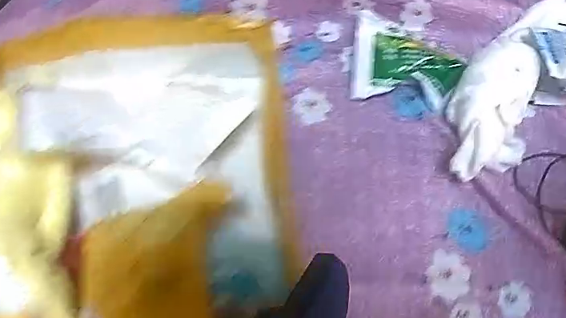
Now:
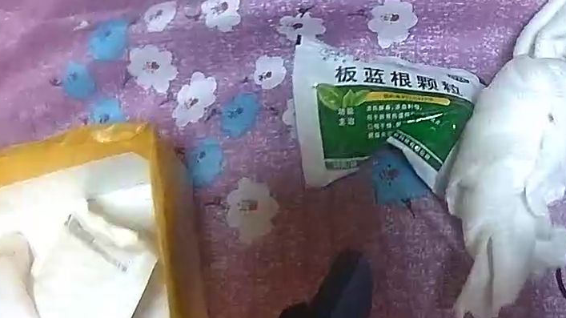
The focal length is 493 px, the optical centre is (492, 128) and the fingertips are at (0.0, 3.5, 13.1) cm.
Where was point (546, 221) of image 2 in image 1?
[511, 132]
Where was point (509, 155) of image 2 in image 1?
[491, 82]
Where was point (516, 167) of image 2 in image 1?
[495, 90]
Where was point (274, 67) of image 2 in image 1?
[333, 30]
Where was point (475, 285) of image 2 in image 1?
[464, 153]
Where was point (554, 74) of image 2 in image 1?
[522, 47]
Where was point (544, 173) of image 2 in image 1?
[512, 98]
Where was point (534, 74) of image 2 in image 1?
[509, 45]
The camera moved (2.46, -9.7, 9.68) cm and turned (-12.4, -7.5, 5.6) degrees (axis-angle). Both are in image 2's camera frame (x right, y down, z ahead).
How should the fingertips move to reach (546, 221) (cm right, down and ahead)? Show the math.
Match in image 1: (511, 132)
Lens distortion: small
With the camera's turn undone = (511, 132) rotated by (12.4, 7.5, -5.6) degrees = (573, 18)
Parallax in y = 18 - 221 = -203 px
Pixels from centre = 18 - 128 = -110 px
Depth = (focal length * move down - pixels from centre * move ahead) / parallax = (493 * (-9.7) - (-110) * 9.68) / (-203) = (-4782.1 - (-1064.8)) / (-203) = -3717.3 / (-203) = 18.3 cm
Right of the camera = (x - centre x) * depth / focal length = (546 - 492) * 18.3 / 493 = 2.0 cm
Down from the camera = (y - centre y) * depth / focal length = (221 - 128) * 18.3 / 493 = 3.5 cm
From the fingertips = (right, down, depth) - fingertips = (2.0, 3.5, 18.3) - (0.0, 3.5, 13.1) = (2.0, 0.0, 5.2) cm
Would closing now pinch that exact spot? no
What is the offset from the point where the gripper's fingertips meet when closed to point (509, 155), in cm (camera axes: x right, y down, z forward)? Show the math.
Match in image 1: (491, 82)
Lens distortion: small
With the camera's turn undone = (491, 82) rotated by (12.4, 7.5, -5.6) degrees = (547, -33)
Parallax in y = -33 - 155 = -188 px
Pixels from centre = -33 - 128 = -161 px
Depth = (focal length * move down - pixels from centre * move ahead) / parallax = (493 * (-9.7) - (-161) * 9.68) / (-188) = (-4782.1 - (-1558.48)) / (-188) = -3223.62 / (-188) = 17.1 cm
Right of the camera = (x - centre x) * depth / focal length = (509 - 492) * 17.1 / 493 = 0.6 cm
Down from the camera = (y - centre y) * depth / focal length = (155 - 128) * 17.1 / 493 = 0.9 cm
From the fingertips = (right, down, depth) - fingertips = (0.6, 0.9, 17.1) - (0.0, 3.5, 13.1) = (0.6, -2.6, 4.0) cm
Would closing now pinch that exact spot? no
